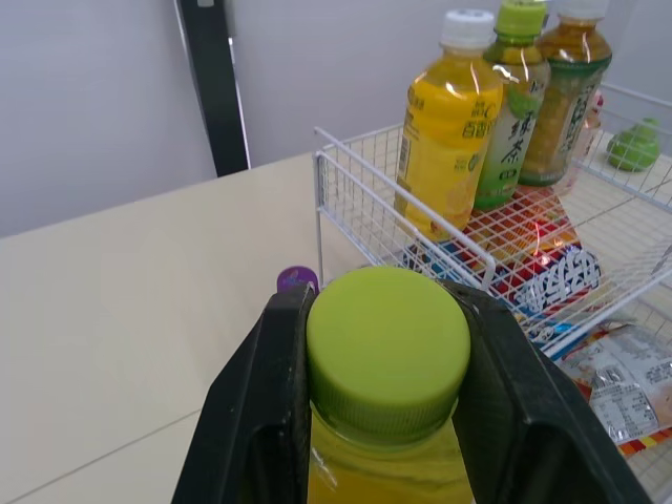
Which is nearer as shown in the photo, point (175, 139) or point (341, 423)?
point (341, 423)

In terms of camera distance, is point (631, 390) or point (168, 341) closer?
point (631, 390)

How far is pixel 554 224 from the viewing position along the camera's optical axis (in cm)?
38.2

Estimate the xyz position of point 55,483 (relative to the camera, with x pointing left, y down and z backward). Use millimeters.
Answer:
(235, 191, -340)

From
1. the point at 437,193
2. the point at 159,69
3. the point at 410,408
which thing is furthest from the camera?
the point at 159,69

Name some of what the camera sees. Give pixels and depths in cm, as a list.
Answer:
- green-capped bottle [387,352]: 7.2 cm

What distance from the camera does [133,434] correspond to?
1.211 feet

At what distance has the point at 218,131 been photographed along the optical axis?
0.773m

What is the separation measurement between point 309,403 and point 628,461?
0.367 meters

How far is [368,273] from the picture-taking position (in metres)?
0.087

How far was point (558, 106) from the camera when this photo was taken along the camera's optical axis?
319mm

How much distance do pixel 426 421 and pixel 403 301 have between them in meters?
0.022

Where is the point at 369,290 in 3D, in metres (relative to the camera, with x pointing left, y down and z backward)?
(-0.006, 0.007, -0.084)

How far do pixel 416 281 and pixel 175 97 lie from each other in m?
0.755

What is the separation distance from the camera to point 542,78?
28.7 centimetres

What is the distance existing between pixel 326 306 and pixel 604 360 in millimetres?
363

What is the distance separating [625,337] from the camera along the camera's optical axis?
36.2cm

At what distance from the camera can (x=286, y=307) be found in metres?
0.078
